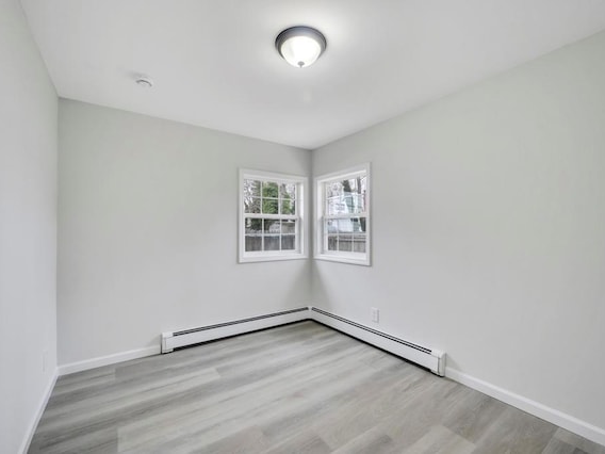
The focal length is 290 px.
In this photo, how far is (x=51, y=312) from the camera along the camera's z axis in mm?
2352

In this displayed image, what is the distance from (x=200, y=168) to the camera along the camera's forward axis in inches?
129

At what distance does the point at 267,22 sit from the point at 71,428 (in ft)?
9.29

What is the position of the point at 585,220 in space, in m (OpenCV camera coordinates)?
(1.79, -0.04, 1.81)

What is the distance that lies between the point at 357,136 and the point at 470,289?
2.07m

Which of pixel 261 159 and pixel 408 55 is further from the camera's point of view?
pixel 261 159

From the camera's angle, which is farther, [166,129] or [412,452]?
[166,129]

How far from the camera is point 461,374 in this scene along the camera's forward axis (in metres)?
2.41

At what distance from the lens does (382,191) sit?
10.3 feet

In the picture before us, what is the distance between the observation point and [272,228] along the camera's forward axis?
12.9 ft

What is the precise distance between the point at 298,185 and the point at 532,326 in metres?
3.03

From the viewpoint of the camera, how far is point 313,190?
4.15 metres

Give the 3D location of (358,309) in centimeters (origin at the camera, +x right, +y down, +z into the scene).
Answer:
(67, 98, 342)

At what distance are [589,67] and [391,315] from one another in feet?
8.05

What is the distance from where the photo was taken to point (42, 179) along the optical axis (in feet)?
6.69

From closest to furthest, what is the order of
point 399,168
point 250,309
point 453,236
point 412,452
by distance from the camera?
1. point 412,452
2. point 453,236
3. point 399,168
4. point 250,309

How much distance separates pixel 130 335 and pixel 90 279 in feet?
2.20

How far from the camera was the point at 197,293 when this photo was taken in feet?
10.7

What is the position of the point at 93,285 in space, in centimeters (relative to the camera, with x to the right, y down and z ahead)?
(-195, 54, 269)

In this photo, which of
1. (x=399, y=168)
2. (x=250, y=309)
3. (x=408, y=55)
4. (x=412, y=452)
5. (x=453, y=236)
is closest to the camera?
(x=412, y=452)

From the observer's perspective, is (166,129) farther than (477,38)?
Yes

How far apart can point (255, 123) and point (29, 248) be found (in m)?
2.25

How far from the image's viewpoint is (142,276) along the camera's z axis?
2.94m
